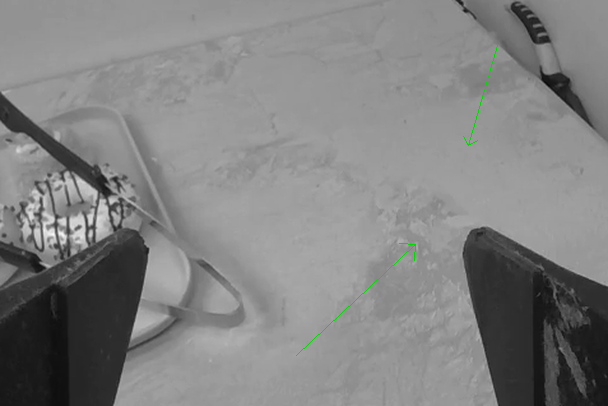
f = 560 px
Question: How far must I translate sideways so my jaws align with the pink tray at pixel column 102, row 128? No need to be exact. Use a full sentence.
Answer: Laterally, the pink tray at pixel column 102, row 128 lies away from the gripper tips by 153 mm to the left.

